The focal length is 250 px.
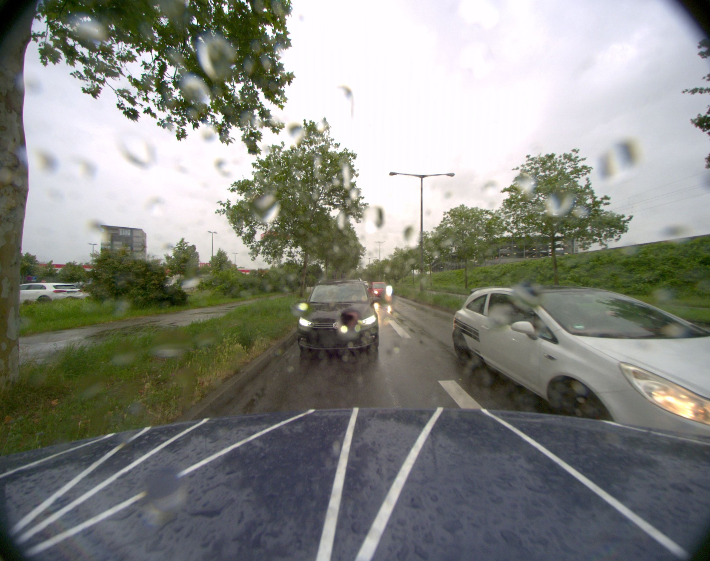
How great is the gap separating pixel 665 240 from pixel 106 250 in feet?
169

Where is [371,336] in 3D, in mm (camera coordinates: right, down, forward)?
(306, 1093, 5094)

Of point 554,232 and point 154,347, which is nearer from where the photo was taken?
point 154,347

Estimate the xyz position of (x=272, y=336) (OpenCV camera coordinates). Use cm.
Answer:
(-230, 147, 687)

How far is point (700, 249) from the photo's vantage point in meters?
22.3

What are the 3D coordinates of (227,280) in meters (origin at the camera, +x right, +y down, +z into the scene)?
(-11.35, -0.25, 21.93)

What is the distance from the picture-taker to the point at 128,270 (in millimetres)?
12971

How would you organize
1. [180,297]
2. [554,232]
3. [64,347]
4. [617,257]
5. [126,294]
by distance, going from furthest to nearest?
[617,257] → [554,232] → [180,297] → [126,294] → [64,347]

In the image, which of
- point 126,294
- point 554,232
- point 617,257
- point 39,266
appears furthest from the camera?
point 39,266

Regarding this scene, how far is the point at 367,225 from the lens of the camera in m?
18.0

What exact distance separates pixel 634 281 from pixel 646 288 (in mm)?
2215

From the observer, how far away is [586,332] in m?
3.45

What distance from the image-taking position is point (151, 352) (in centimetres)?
491

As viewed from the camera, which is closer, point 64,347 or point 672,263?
point 64,347

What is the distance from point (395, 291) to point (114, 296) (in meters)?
22.8

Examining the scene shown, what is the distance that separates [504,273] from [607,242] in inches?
1317

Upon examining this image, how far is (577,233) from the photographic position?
19131mm

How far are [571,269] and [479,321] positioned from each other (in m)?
39.7

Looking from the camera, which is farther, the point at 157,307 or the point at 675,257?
the point at 675,257

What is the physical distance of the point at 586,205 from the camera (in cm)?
1495

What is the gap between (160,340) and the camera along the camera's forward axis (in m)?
5.64

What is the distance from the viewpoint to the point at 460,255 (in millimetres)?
34552

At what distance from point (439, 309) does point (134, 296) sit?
15642 millimetres
